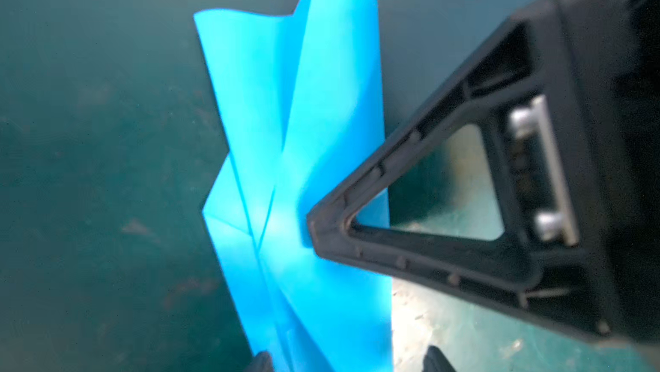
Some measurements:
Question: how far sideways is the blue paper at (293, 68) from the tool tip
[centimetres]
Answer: left: 1.8 centimeters

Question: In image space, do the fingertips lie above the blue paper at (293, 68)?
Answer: no

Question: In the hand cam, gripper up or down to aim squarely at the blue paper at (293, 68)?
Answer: up

